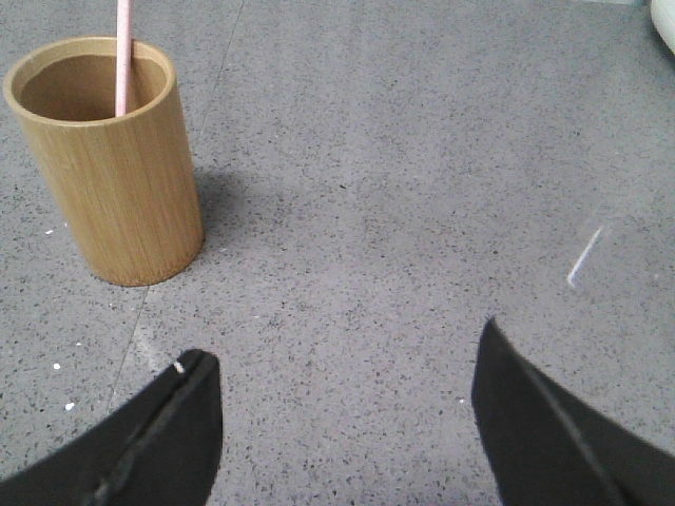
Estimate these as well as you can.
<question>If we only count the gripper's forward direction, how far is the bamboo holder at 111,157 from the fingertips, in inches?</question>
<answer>Approx. 6.2 in.</answer>
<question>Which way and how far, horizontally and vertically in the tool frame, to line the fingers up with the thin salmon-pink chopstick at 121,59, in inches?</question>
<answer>It's 4.8 in left and 2.5 in up in the gripper's frame.</answer>
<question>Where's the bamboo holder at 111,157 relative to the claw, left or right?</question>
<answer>Left, I think.</answer>
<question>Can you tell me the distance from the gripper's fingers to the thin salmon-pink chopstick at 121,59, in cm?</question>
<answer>24.5 cm.</answer>
